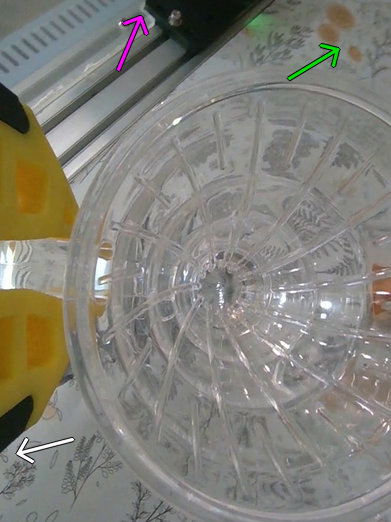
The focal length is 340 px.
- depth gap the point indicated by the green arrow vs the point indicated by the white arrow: 0.17 m
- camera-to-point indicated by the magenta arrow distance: 0.33 m
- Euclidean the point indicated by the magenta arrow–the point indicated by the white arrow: 0.39 m
